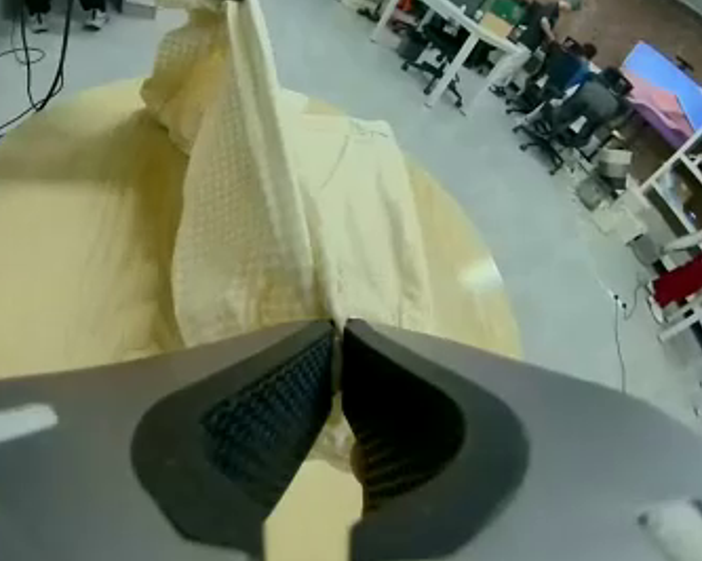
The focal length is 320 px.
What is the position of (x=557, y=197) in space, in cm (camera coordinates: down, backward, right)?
(-62.4, -249.2, 184.6)

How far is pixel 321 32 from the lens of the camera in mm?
2259

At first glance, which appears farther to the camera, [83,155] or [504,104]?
[504,104]

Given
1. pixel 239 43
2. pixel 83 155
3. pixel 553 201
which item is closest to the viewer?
pixel 239 43

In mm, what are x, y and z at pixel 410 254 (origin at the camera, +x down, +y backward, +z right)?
(-28, -357, 66)

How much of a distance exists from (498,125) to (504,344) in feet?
10.320

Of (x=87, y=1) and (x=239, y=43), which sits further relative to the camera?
(x=87, y=1)

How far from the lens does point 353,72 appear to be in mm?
2101

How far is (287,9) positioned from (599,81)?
3050 millimetres

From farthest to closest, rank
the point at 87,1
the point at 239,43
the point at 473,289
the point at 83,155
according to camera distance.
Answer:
the point at 87,1 > the point at 473,289 > the point at 83,155 > the point at 239,43

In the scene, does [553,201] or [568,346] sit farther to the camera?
[553,201]

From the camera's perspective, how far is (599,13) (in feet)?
8.405

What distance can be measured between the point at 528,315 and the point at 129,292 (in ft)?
5.761

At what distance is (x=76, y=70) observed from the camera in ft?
3.334

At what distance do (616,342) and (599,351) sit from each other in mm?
274

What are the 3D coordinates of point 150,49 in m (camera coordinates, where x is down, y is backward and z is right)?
(-1.205, -1.275, -1.167)

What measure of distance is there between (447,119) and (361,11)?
7.307 feet

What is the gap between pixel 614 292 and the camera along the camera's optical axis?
2117mm

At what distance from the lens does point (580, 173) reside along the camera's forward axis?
3.029 m

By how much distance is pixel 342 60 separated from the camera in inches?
84.37

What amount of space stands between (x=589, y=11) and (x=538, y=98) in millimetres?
1850

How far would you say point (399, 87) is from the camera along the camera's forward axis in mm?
2287

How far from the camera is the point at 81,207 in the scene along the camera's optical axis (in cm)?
22.6
